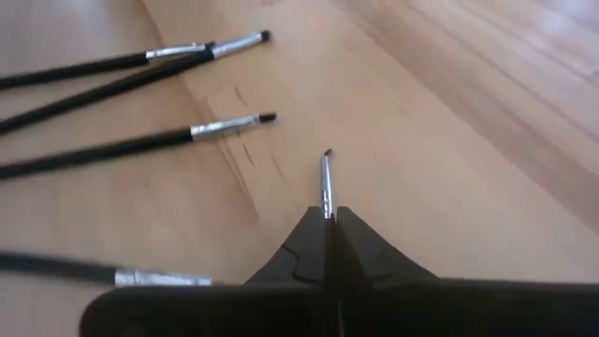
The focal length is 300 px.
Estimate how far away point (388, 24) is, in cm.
17.5
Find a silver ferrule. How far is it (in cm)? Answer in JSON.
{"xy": [127, 276], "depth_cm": 9.4}
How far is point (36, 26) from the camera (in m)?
0.15
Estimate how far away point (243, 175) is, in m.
0.12
